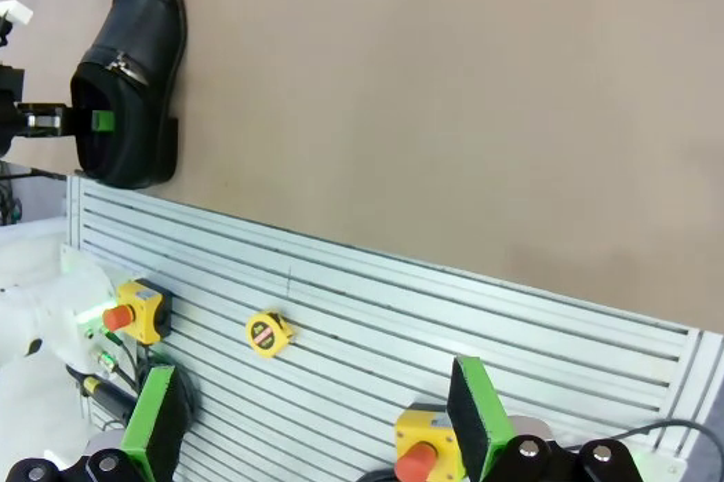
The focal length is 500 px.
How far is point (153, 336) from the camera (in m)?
0.749
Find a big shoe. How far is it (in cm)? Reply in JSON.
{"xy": [126, 75], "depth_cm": 44.8}
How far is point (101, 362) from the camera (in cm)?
81.8
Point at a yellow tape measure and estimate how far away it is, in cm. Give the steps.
Pixel: (270, 333)
Endpoints: (251, 317), (281, 347)
Size in pixels = √((281 - 251)² + (347 - 317)²) = 42 px
True size ≈ 5.8 cm
Distance = focal length · true size / size in pixels = 500 · 5.8 / 42 = 69.0 cm
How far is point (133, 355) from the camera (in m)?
0.807
